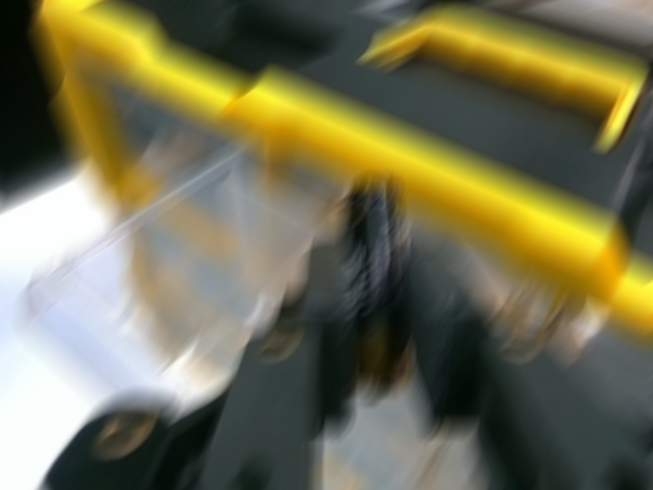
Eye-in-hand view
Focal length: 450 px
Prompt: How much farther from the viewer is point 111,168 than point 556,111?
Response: By about 2.9 inches.

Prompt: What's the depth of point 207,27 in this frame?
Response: Close to 8.2 inches.

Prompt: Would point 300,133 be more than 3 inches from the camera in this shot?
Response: Yep

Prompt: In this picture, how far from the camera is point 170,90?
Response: 7.0 inches from the camera.

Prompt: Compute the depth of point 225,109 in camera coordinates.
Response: It's about 6.5 inches away.

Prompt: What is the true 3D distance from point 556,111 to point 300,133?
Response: Straight line: 4.8 inches.

